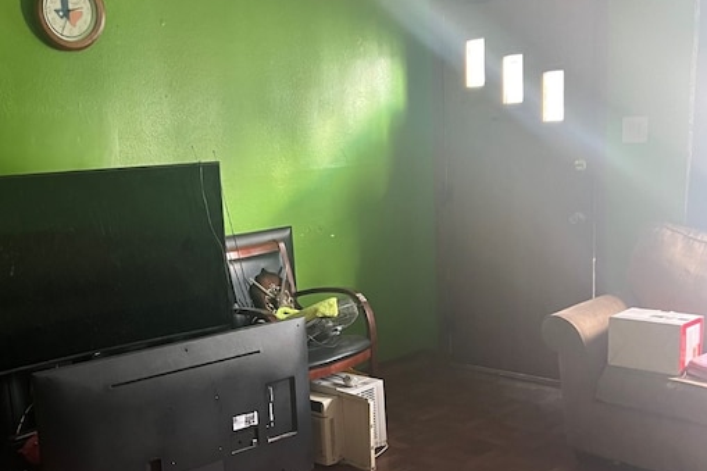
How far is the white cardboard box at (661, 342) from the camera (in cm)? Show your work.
Opposite edges: (607, 344), (702, 343)
Physical size ≈ 35.8 cm
Size in the image = √((702 − 607)² + (344 − 343)²) = 95 px
Focal length ≈ 870 px
Depth = focal length × physical size ÷ size in the image = 870 × 35.8 ÷ 95 = 327.9 cm
